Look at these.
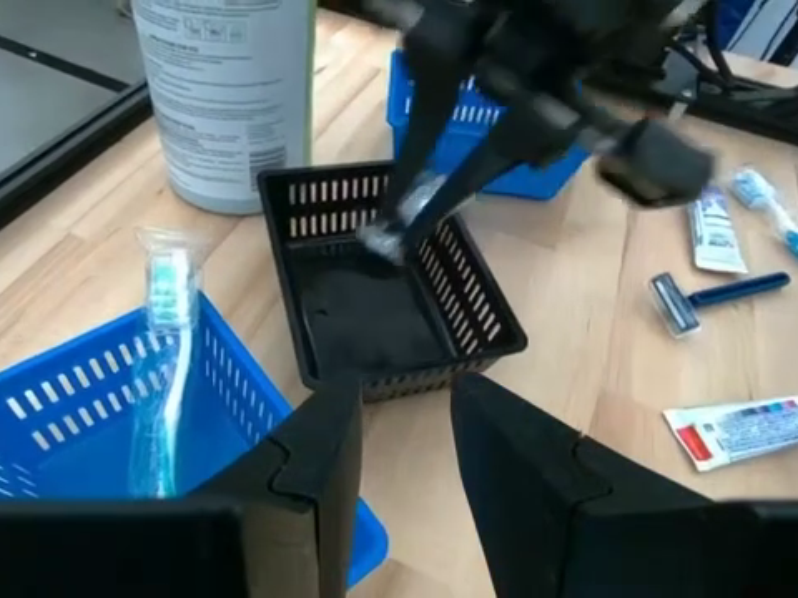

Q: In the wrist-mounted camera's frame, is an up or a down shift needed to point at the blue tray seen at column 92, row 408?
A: Should be down.
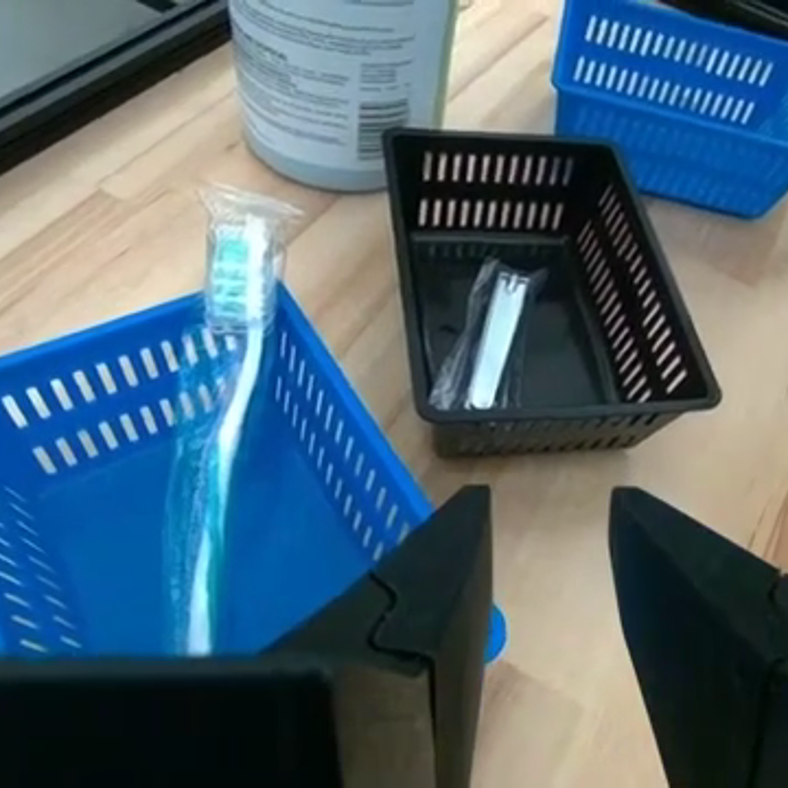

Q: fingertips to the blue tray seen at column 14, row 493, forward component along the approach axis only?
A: Around 11.1 cm forward.
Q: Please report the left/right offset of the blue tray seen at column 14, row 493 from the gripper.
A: I'd say 16.8 cm to the left.
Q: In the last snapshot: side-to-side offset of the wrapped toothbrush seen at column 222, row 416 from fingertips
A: That's 9.4 cm to the left.
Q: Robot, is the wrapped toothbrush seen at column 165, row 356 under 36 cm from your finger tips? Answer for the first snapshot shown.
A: yes
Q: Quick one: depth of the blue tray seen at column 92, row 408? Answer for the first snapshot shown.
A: Maybe 26.0 cm.
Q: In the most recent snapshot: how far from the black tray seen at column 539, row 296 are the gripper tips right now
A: My estimate: 24.3 cm.
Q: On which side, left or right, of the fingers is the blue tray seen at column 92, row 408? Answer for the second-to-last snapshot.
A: That's left.
